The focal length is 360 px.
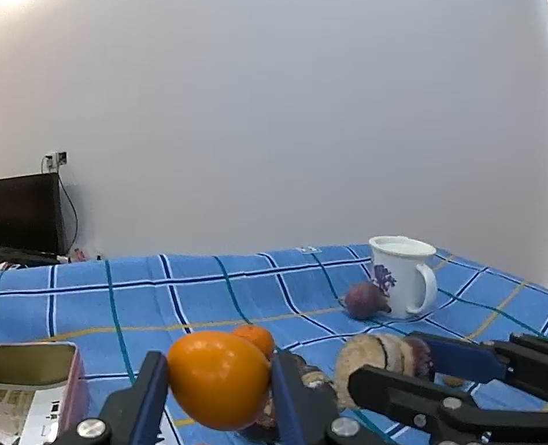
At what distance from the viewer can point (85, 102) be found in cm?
156.4

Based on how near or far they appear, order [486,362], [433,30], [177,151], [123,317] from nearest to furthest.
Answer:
1. [486,362]
2. [123,317]
3. [433,30]
4. [177,151]

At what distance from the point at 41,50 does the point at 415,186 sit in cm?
209.5

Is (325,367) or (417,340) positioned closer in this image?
(417,340)

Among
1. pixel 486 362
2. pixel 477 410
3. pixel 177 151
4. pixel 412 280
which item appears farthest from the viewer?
pixel 177 151

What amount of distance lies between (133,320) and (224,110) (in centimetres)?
121.8

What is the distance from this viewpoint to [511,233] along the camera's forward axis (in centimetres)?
122.5

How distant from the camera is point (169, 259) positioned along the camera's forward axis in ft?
1.527

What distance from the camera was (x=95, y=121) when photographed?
1.565 m

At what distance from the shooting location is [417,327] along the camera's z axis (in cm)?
41.3

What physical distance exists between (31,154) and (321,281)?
1.933 meters

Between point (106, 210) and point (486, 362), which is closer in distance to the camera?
point (486, 362)

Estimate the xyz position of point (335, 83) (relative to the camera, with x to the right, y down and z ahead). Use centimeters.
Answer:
(25.6, -55.3, 132.0)

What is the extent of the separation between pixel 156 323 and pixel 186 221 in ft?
3.911

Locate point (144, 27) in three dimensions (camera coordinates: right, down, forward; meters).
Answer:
(-0.576, -0.974, 1.452)

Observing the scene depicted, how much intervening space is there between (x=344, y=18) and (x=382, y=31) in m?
0.160

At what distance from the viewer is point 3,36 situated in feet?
5.383

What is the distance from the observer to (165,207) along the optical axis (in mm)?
1545

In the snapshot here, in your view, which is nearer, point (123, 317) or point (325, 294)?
point (123, 317)

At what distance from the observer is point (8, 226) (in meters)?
1.623

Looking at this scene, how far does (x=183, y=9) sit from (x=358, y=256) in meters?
1.444

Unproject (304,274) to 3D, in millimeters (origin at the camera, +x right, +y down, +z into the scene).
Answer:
(46, 74, 511)

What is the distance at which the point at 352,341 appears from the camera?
15.7cm
